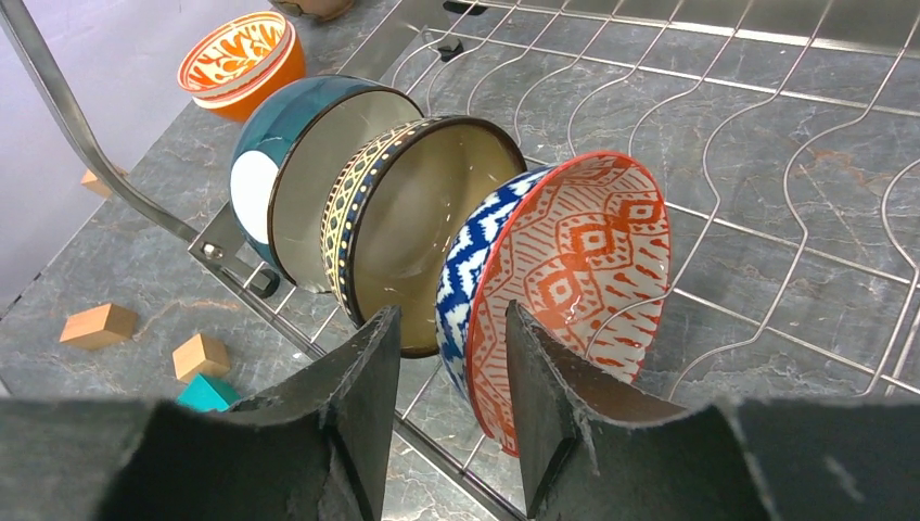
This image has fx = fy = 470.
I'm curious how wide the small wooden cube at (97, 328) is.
roughly 3.3 centimeters

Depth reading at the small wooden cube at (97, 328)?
roughly 38.0 centimeters

